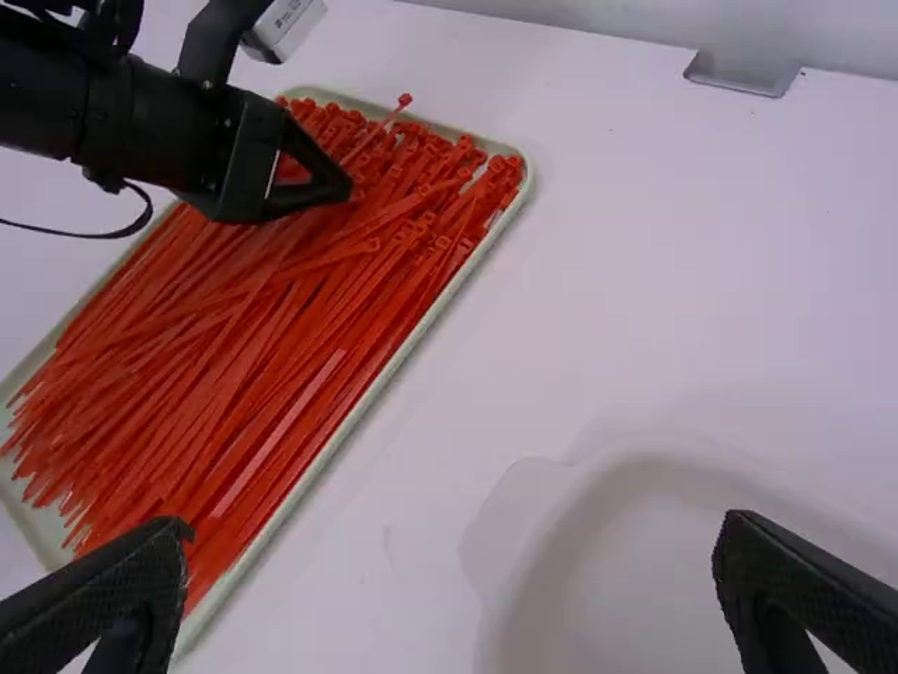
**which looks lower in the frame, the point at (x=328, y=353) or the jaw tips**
The jaw tips

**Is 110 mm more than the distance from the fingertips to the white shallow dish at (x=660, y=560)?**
No

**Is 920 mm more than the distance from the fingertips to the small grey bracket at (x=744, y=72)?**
Yes

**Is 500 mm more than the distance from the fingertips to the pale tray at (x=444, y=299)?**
Yes

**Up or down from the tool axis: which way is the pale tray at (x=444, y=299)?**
Down

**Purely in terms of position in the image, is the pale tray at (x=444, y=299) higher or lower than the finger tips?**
Higher

